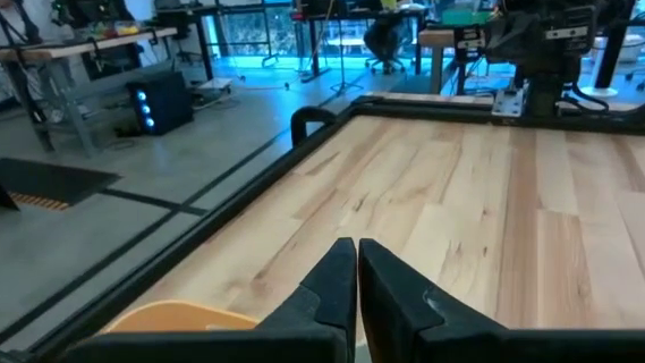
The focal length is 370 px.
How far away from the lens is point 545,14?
1.626 feet

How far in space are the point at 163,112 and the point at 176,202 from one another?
1.393 meters

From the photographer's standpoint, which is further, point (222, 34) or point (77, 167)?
point (222, 34)

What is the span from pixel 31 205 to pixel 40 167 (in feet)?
2.258

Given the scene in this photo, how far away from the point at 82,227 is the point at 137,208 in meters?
0.312

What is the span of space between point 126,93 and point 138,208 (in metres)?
1.765

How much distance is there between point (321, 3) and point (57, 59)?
2511 mm

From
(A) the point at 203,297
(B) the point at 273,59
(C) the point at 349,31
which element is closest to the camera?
(A) the point at 203,297

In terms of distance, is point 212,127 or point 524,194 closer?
point 524,194

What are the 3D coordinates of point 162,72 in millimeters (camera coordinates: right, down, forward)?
(-1455, -994, 3357)

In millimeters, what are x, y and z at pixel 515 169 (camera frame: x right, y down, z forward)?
(287, -18, 545)

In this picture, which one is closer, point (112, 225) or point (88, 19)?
point (112, 225)

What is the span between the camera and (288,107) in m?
3.814

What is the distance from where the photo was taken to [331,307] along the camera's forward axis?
0.065 metres

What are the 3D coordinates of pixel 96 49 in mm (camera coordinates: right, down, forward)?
(-1693, -990, 2763)

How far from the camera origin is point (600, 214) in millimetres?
429

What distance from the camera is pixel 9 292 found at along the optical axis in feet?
5.541

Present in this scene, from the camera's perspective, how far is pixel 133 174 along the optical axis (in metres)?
2.687

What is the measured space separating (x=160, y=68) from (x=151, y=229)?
6.628 ft

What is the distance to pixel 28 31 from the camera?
2938 millimetres

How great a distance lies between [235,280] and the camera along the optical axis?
381mm

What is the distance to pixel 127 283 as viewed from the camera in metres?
0.370

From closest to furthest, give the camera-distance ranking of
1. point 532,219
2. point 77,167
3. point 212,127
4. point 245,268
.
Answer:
point 245,268 → point 532,219 → point 77,167 → point 212,127
